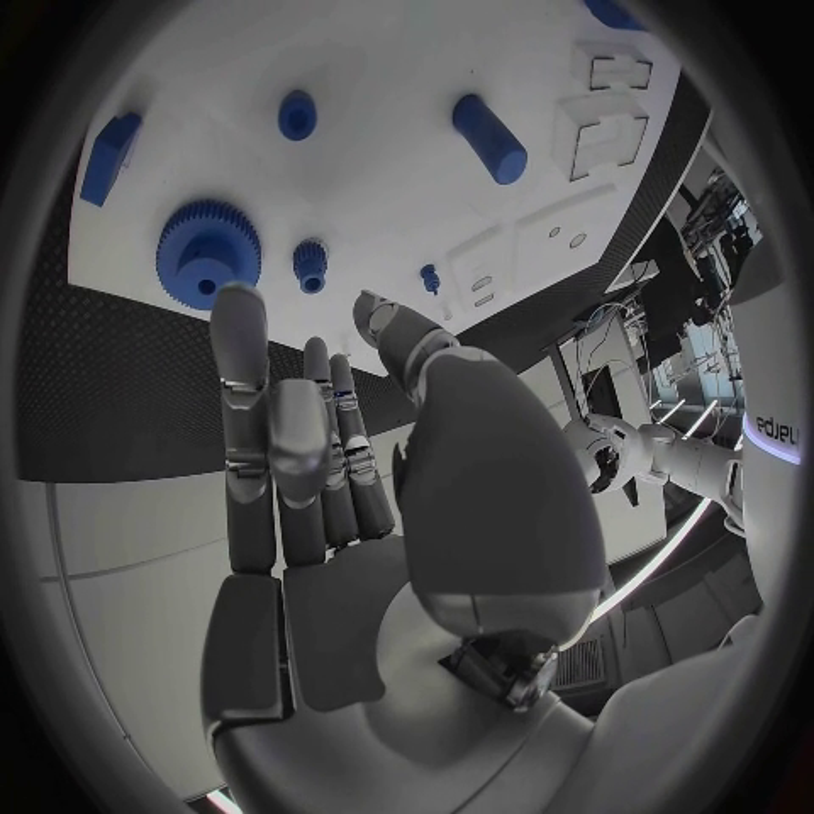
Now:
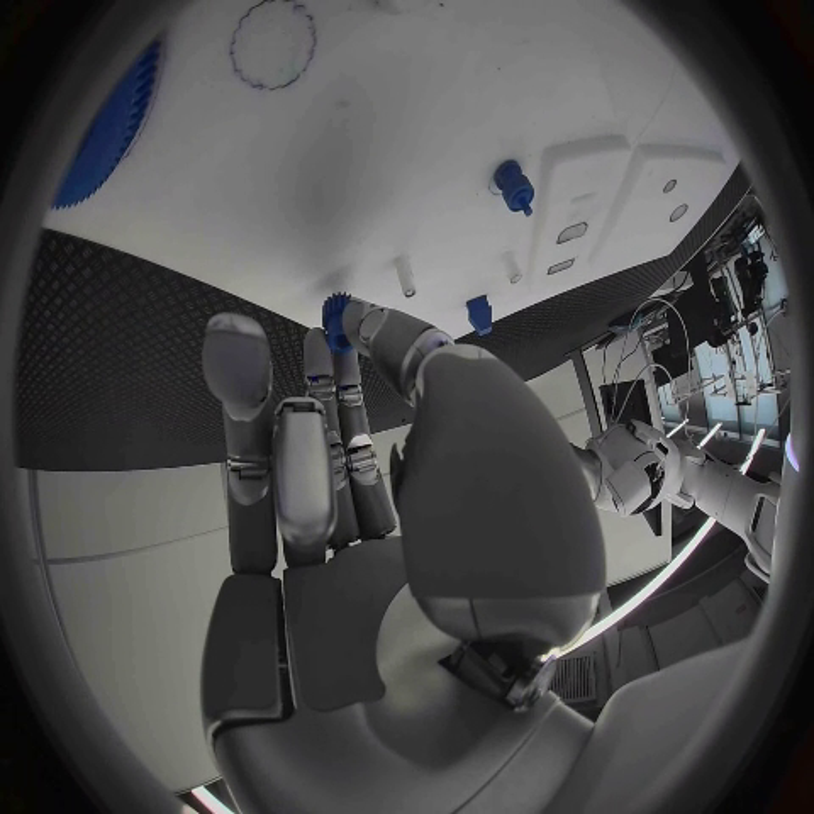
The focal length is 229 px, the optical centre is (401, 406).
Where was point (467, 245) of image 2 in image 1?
[411, 306]
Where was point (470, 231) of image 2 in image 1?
[411, 300]
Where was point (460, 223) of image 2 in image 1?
[403, 298]
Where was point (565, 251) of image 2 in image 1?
[482, 292]
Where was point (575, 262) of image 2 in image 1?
[495, 294]
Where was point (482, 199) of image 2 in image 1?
[413, 285]
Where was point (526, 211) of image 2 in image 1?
[434, 292]
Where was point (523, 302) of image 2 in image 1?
[467, 325]
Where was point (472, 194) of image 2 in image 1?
[406, 285]
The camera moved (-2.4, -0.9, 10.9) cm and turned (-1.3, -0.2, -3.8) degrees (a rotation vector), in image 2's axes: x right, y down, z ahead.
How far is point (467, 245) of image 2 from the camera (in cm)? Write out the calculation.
Same point in image 1: (411, 306)
Lens distortion: too large to triangulate
Depth ≈ 12.9 cm
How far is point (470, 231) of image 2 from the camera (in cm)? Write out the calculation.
Same point in image 1: (411, 300)
Lens distortion: too large to triangulate
Depth ≈ 11.9 cm
